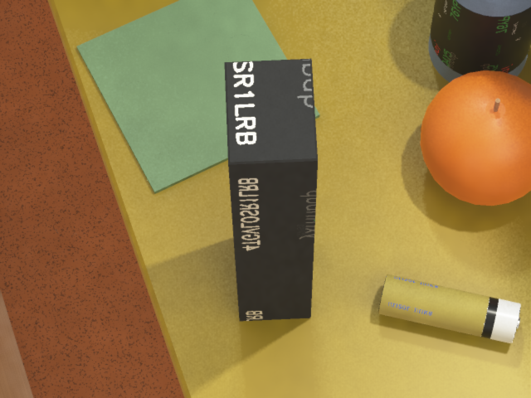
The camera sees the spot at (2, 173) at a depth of 1742 millimeters.
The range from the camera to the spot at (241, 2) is 939 millimeters.
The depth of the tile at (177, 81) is 919 millimeters.
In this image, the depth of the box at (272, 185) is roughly 709 millimeters.
